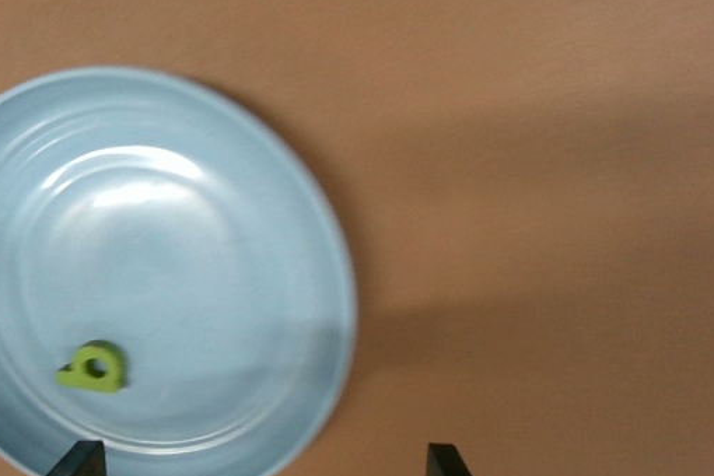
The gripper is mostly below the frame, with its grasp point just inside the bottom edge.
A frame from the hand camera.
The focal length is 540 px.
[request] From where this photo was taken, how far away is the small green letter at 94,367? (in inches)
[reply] About 10.4in.
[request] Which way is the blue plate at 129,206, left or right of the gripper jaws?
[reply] It's left for the blue plate at 129,206.
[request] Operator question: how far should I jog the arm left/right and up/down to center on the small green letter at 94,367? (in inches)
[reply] Move the gripper 3.5in left and 0.2in up.
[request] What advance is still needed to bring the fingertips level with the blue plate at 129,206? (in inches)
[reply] 3.5in more.
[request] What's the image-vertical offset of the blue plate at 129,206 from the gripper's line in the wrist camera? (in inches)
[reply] Approximately 3.2in up.
